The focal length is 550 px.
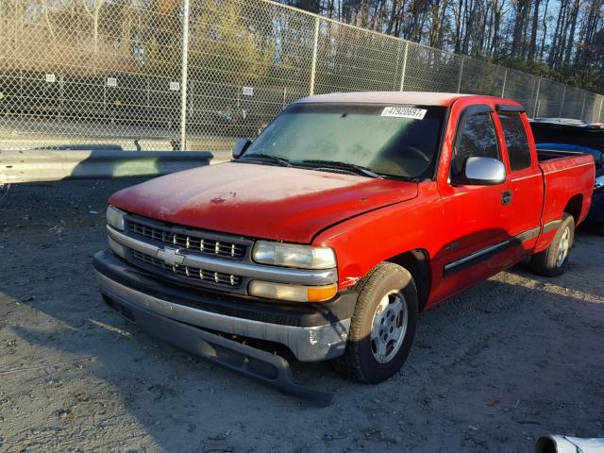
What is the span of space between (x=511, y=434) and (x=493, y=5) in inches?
1989

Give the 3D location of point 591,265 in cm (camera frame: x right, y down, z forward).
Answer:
(361, 49, 690)

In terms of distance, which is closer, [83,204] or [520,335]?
[520,335]

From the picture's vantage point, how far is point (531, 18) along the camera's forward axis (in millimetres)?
51406

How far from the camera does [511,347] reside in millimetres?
4270

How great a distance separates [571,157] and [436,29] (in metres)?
30.0

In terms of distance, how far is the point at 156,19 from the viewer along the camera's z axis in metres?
7.24

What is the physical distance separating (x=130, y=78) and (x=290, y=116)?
11.2ft

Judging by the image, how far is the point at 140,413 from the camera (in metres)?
3.08

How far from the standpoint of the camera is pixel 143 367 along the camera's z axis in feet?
11.8

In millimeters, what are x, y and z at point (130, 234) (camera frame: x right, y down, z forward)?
(-1107, 52, 3576)

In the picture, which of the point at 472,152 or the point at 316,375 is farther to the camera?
the point at 472,152

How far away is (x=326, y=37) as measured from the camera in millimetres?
9508

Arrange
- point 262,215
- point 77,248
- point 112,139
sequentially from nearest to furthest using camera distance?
point 262,215, point 77,248, point 112,139

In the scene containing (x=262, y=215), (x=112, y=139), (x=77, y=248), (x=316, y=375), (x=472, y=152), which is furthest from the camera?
(x=112, y=139)

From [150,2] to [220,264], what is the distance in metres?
5.35

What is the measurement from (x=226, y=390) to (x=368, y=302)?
103 centimetres

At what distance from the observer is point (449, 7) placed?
40.0 meters

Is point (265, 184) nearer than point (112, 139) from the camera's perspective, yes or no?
Yes

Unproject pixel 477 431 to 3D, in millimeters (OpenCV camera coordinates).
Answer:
(980, 1150, 3100)

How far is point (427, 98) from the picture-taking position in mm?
4391

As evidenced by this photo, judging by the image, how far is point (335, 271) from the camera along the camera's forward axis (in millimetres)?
3000

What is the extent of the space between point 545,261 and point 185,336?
436cm
